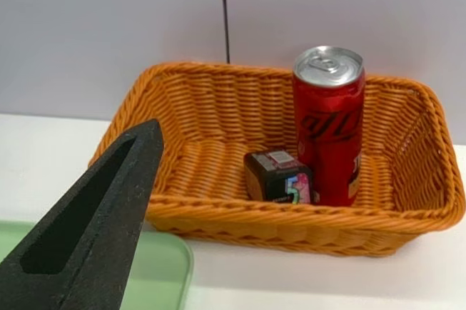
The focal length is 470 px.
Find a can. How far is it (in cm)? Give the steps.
Pixel: (330, 76)
Edges: (296, 126), (362, 126)
Apparent size = 362 - 296 = 66 px
Actual size ≈ 5.2 cm
Distance from the camera = focal length · actual size / apparent size = 470 · 5.2 / 66 = 37.0 cm
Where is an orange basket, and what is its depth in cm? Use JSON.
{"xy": [222, 105], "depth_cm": 48.9}
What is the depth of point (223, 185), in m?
0.455
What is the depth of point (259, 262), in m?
0.406
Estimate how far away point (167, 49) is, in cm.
47.2
